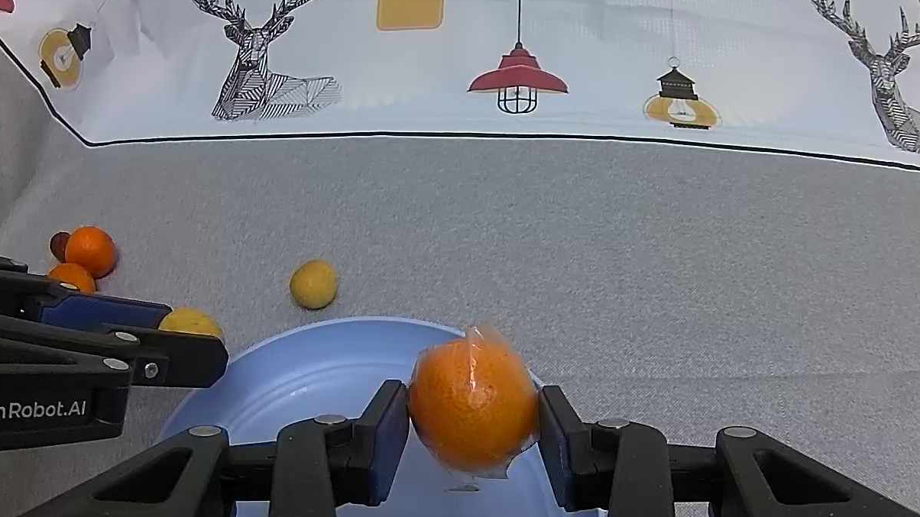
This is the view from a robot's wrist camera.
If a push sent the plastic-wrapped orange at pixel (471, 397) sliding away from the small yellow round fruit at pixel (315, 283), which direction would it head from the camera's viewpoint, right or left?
Right.
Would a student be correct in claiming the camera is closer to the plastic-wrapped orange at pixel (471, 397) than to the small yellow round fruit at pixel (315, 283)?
Yes.
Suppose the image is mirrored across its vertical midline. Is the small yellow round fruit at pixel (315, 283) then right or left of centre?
Right.
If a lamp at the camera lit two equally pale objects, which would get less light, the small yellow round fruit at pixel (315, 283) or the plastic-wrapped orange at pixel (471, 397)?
The small yellow round fruit.
